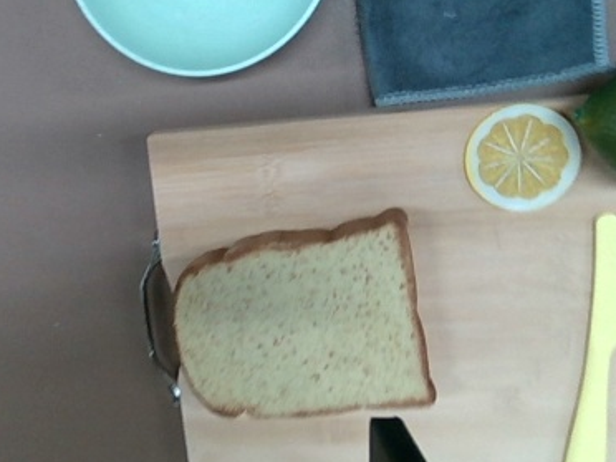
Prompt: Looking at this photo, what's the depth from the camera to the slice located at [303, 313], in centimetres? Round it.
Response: 37 centimetres.

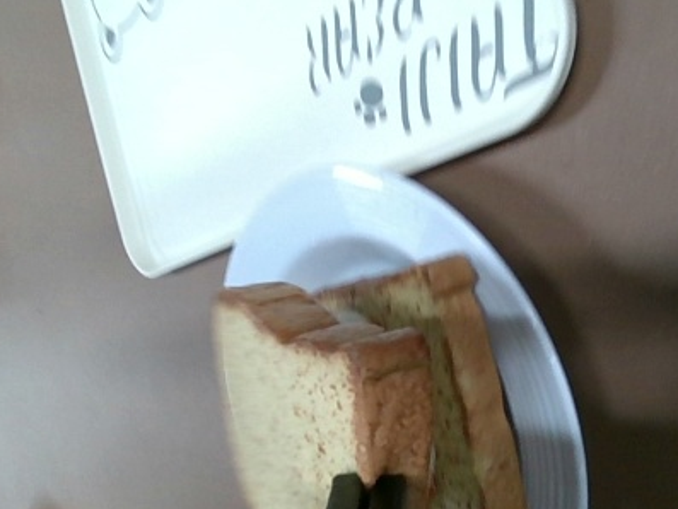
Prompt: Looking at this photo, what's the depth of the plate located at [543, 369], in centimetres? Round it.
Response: 21 centimetres.

